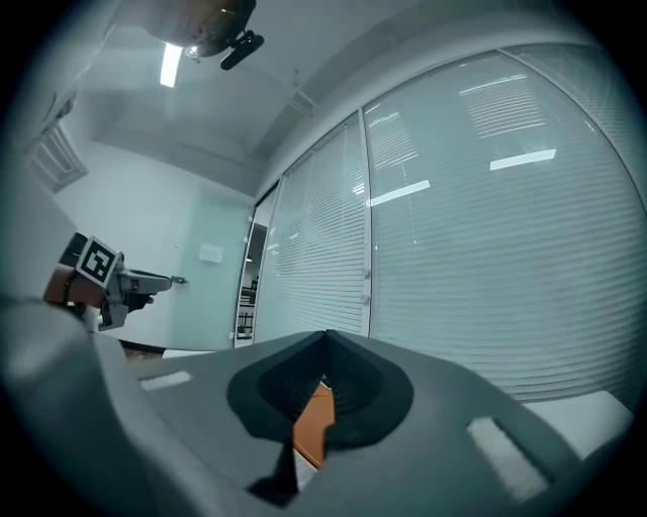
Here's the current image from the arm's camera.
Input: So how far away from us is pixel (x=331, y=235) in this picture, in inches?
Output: 30.6 in
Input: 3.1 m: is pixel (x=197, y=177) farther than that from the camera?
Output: no
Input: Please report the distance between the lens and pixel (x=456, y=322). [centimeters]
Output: 32.2 cm
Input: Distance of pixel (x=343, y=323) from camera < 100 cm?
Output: yes
